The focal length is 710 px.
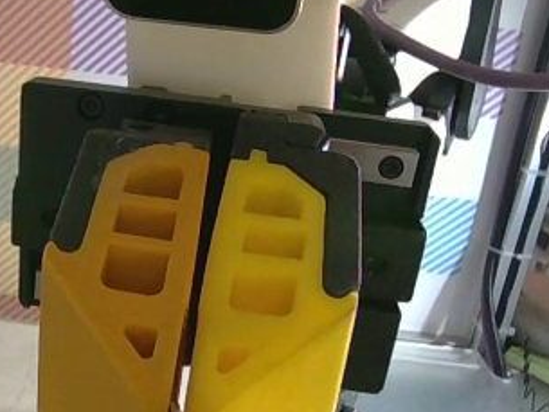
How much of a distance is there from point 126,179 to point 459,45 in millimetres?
399

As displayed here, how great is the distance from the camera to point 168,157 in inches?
5.38

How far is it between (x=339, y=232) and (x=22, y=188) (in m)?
0.079

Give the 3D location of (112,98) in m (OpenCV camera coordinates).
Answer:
(-0.037, -0.024, 0.157)

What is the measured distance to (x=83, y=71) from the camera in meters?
0.704

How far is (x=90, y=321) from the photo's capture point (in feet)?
0.344

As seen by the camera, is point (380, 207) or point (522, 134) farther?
point (522, 134)

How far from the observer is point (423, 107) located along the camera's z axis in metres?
0.499

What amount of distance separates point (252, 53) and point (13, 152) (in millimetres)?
623

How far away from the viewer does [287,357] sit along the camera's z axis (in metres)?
0.106

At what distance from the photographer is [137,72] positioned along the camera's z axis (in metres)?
0.170

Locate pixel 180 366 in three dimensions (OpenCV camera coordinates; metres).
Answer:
(-0.014, 0.025, 0.108)

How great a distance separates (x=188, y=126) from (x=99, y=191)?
1.45 inches

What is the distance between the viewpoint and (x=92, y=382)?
0.344ft

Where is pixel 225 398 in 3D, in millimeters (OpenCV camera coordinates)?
(-7, 27, 100)

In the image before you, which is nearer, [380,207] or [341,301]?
[341,301]

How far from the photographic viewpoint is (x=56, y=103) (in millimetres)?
155

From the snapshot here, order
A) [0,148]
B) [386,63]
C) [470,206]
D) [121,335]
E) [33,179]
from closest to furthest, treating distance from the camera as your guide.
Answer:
1. [121,335]
2. [33,179]
3. [386,63]
4. [0,148]
5. [470,206]

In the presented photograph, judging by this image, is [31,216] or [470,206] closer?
[31,216]

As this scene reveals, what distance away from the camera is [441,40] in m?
0.460

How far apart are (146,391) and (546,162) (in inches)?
27.69

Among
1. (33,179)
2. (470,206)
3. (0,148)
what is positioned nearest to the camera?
(33,179)
